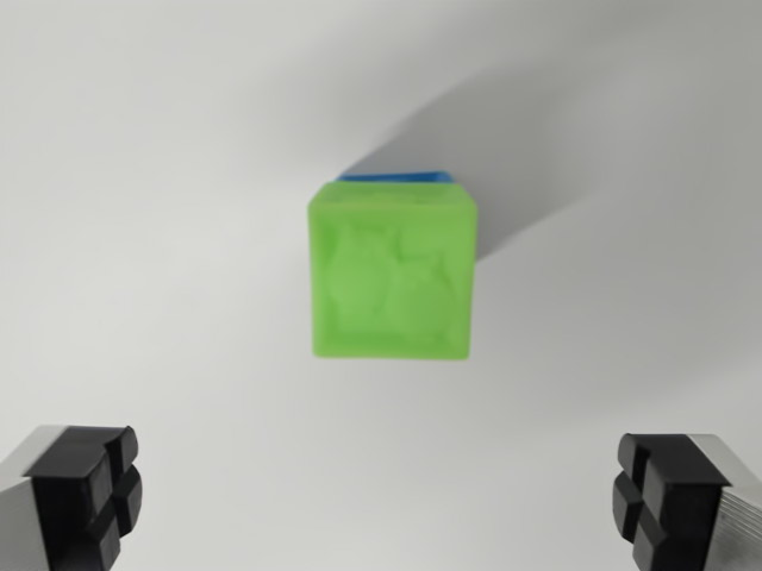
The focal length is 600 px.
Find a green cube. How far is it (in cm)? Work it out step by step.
Location: (393, 244)
Edge pixels: (312, 268), (473, 271)
Span in the image = √((473 - 312)² + (271 - 268)²) = 161 px
Actual span ≈ 5.3 cm
Distance from the camera = focal length · actual span / span in the image = 600 · 5.3 / 161 = 19.8 cm
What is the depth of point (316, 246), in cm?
19.5
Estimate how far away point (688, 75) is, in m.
0.28
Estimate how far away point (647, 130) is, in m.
0.28
